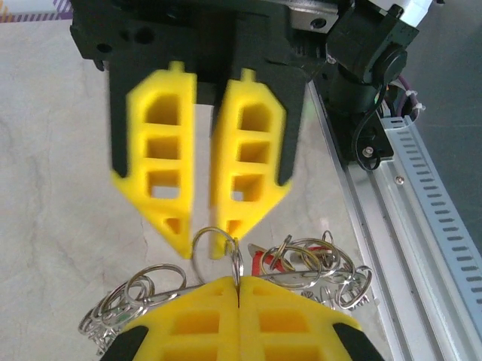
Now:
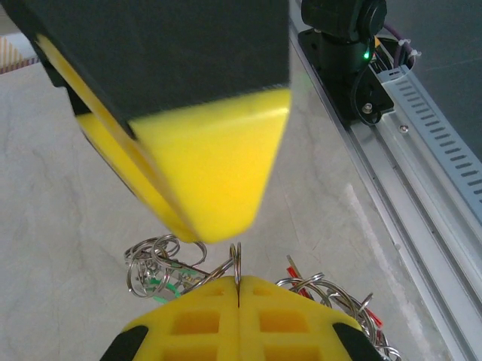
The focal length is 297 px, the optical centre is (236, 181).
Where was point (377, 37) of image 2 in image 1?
[388, 84]
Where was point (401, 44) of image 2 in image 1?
[407, 94]
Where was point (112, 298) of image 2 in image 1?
[61, 306]
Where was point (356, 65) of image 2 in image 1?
[364, 106]
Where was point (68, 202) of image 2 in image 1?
[31, 186]
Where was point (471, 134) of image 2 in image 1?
[460, 199]
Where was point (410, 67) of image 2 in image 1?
[413, 119]
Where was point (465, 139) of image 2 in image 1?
[455, 203]
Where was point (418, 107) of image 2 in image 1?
[415, 161]
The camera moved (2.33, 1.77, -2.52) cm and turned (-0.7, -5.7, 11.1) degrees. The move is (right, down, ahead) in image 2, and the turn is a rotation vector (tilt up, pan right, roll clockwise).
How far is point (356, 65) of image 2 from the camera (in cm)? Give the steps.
Same point in image 1: (364, 106)
Lens distortion: small
Without the rotation = (364, 106) rotated by (0.7, 5.7, -11.1) degrees = (383, 71)
Parallax in x = 383 − 356 = 27 px
Pixels from centre = 383 − 236 = 147 px
Depth = (focal length × move right − pixels from centre × move ahead) ÷ parallax = (297 × 2.33 − 147 × (-2.52)) ÷ 27 = (692.01 − (-370.44)) ÷ 27 = 1062.45 ÷ 27 = 39.4 cm
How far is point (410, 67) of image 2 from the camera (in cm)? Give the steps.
Same point in image 1: (413, 119)
Lens distortion: small
Without the rotation = (413, 119) rotated by (0.7, 5.7, -11.1) degrees = (439, 73)
Parallax in x = 439 − 410 = 29 px
Pixels from centre = 439 − 236 = 203 px
Depth = (focal length × move right − pixels from centre × move ahead) ÷ parallax = (297 × 2.33 − 203 × (-2.52)) ÷ 29 = (692.01 − (-511.56)) ÷ 29 = 1203.57 ÷ 29 = 41.5 cm
